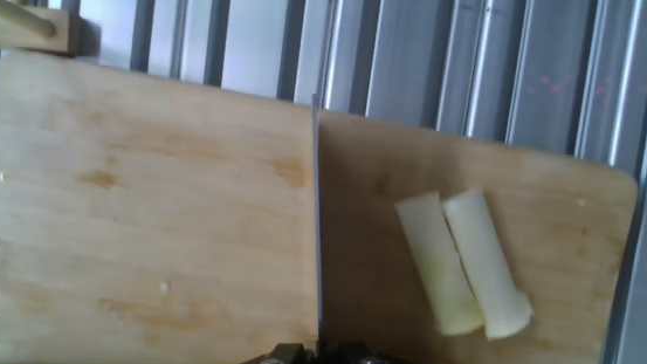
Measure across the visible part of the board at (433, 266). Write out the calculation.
Real span ≈ 15.7 cm
Endpoints: (322, 244), (611, 303)
Span in pixels = √((611 - 322)² + (303 - 244)²) = 295 px
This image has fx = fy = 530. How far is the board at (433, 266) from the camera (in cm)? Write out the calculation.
Distance from the camera = focal length · real span / span in pixels = 530 · 15.7 / 295 = 28.2 cm
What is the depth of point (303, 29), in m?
0.280
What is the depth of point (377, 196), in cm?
28.0
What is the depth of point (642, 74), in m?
0.281
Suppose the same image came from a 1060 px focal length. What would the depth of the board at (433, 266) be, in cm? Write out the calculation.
Distance from the camera = focal length · real span / span in pixels = 1060 · 15.7 / 295 = 56.4 cm
